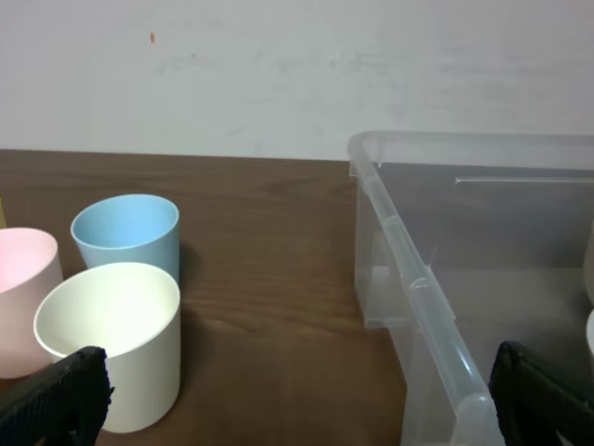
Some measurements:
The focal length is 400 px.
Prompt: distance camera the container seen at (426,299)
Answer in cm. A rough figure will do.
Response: Around 16 cm

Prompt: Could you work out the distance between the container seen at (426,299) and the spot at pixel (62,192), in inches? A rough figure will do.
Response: Around 19 in

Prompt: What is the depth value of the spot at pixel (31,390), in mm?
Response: Around 70 mm

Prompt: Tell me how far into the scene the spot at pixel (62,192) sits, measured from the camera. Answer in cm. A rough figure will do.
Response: Around 50 cm

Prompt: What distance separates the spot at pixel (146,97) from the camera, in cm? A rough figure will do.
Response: Around 55 cm

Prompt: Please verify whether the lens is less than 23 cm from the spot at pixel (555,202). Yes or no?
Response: No

